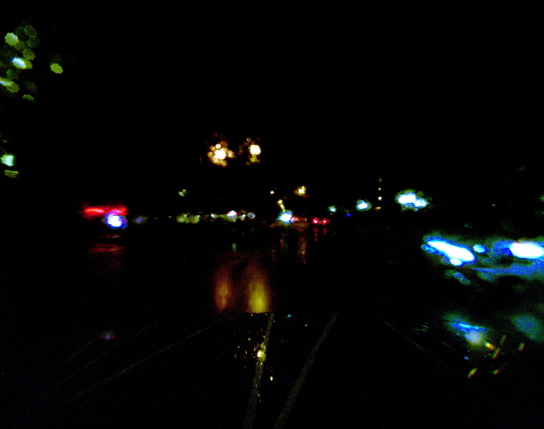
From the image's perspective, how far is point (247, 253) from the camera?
9161mm

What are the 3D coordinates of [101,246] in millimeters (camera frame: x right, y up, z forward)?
(-12118, -2132, 13525)

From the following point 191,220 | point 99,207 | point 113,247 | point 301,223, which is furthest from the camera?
point 301,223

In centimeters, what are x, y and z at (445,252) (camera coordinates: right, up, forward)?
(356, -74, 394)

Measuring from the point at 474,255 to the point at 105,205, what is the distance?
4697 centimetres

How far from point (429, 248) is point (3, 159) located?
52799 millimetres

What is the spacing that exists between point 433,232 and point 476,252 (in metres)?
0.81

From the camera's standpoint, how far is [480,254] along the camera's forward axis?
3758mm

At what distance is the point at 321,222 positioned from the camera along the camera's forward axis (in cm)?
2842

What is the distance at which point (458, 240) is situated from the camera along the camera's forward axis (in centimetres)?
418

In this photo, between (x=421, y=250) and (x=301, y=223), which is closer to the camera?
(x=421, y=250)

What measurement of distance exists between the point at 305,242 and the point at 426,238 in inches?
343

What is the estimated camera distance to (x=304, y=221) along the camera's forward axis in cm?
6533

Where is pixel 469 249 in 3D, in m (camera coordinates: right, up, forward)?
(4.00, -0.66, 3.89)

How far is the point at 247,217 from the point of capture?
183ft

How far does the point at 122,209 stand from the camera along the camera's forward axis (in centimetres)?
3758

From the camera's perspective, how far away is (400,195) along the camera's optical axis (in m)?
55.6

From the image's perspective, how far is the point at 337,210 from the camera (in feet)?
234

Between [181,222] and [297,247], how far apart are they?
45382mm

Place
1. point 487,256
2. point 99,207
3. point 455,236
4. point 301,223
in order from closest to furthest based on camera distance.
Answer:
1. point 487,256
2. point 455,236
3. point 99,207
4. point 301,223

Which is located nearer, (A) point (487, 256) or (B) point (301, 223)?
(A) point (487, 256)

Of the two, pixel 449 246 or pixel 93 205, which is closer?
pixel 449 246

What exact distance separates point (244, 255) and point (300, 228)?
21.2 m
